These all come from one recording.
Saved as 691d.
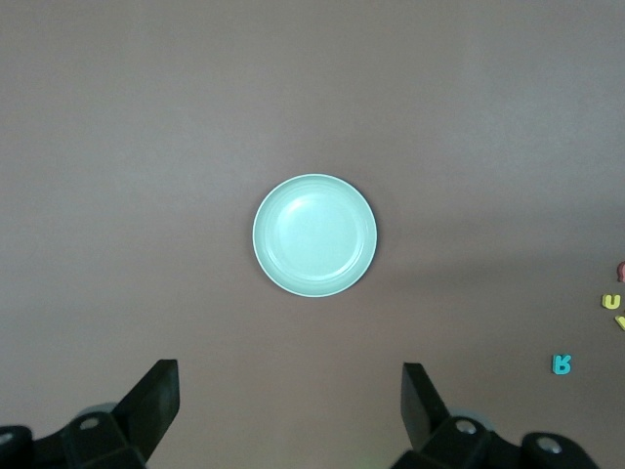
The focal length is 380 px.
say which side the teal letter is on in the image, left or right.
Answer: right
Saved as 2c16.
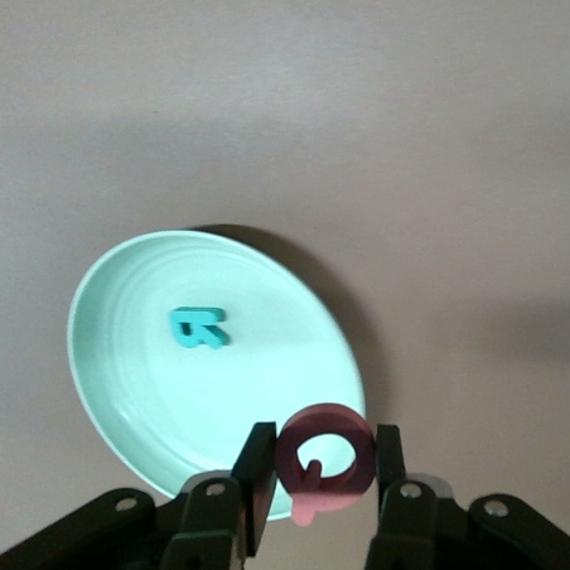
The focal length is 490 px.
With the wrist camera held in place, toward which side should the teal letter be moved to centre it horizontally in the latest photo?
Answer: right
